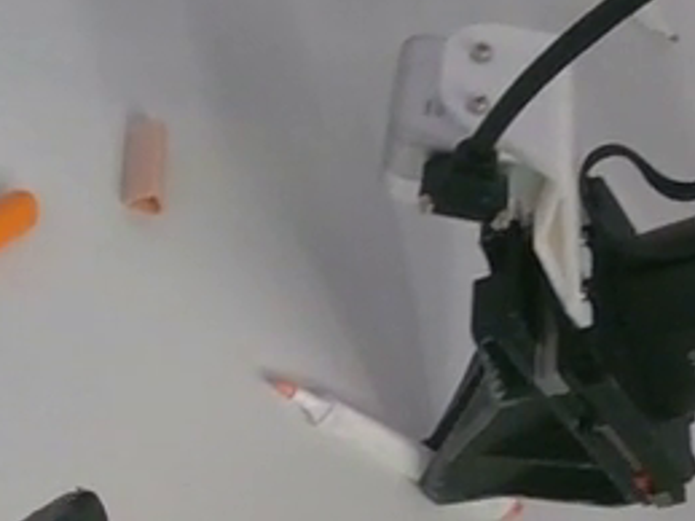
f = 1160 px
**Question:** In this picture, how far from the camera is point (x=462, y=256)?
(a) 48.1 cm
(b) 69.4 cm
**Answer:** a

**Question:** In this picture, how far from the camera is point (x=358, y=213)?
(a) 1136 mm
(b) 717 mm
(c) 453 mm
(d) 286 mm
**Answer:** c

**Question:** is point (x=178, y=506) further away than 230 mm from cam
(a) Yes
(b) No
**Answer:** a

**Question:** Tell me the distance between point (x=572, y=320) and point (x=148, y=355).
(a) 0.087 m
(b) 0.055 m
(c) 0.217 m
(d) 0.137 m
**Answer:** d

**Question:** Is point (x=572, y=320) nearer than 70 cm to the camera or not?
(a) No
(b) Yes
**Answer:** b

